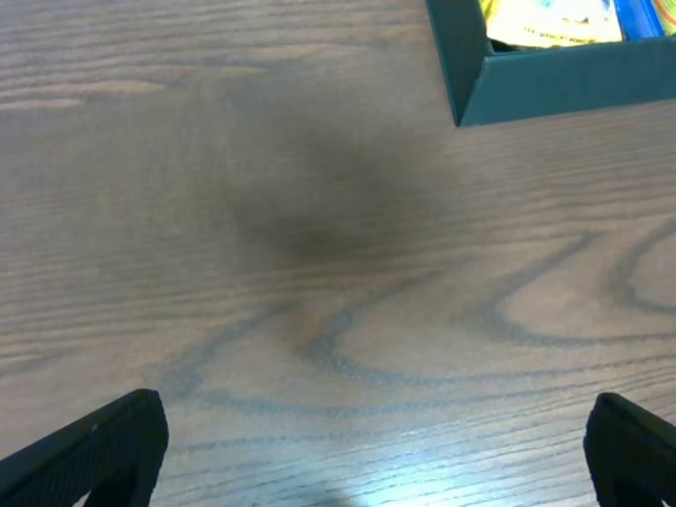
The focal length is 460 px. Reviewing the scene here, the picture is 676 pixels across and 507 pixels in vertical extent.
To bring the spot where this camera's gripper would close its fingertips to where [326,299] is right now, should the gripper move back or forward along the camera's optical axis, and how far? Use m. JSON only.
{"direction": "forward", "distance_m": 0.210}

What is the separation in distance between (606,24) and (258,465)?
1.137 ft

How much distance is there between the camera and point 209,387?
294mm

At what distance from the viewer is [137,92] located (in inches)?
13.88

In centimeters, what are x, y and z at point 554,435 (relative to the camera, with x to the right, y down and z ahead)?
(13.5, 11.4, 27.5)

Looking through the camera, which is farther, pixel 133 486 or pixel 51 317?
pixel 51 317

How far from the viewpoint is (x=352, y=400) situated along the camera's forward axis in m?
0.287

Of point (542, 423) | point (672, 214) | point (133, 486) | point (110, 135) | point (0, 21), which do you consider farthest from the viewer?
point (0, 21)

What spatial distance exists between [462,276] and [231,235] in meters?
0.160

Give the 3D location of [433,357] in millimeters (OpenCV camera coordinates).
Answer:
(62, 67, 291)

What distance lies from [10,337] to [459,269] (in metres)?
0.296

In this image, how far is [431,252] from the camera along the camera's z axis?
309 mm

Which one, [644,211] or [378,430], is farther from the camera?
[644,211]

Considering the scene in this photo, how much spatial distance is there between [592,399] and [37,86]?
451mm

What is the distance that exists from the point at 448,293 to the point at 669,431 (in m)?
0.232

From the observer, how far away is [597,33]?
270mm

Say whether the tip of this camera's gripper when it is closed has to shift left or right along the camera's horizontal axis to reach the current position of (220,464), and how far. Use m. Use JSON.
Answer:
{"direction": "left", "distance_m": 0.077}

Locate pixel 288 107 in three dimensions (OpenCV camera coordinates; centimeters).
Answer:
(-3.6, -10.8, 34.3)

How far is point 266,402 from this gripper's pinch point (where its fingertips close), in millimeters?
210

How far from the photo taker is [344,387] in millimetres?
290

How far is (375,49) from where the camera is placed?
0.353 metres

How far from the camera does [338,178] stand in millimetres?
326

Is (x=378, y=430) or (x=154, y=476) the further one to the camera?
(x=378, y=430)

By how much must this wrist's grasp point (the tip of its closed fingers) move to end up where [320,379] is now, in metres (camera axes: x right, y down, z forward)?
(-0.017, 0.046, 0.197)

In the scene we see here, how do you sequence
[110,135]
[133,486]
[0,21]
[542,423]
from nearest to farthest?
[133,486] < [542,423] < [110,135] < [0,21]

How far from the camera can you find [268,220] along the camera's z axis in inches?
12.63

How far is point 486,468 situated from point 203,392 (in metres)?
0.182
